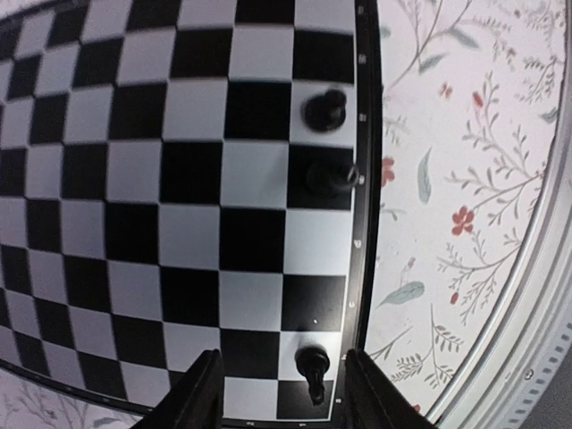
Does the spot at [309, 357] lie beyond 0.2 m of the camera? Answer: No
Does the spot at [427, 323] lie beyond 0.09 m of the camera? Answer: Yes
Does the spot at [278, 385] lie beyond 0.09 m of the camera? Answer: Yes
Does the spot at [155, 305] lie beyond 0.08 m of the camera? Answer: Yes
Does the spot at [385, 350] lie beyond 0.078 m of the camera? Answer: Yes
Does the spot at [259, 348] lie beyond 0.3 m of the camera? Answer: No
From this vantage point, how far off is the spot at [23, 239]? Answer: 0.142 m
